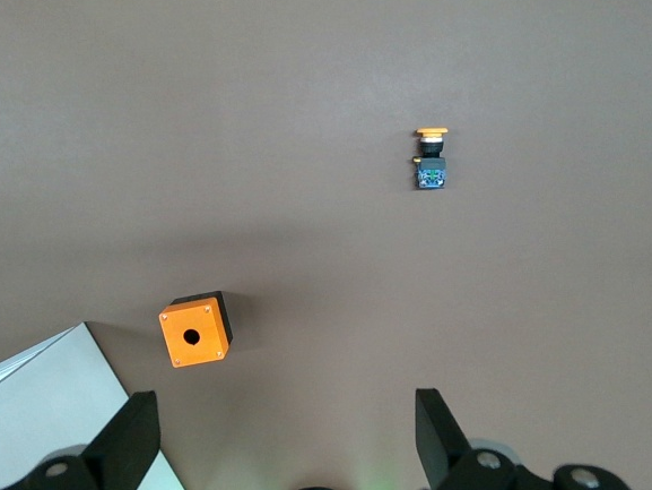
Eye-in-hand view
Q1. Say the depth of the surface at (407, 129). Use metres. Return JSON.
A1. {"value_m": 0.581}

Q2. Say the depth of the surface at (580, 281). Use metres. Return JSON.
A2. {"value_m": 0.626}

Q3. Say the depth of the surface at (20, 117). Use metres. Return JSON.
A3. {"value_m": 0.572}

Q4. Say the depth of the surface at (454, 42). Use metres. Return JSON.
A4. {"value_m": 0.558}

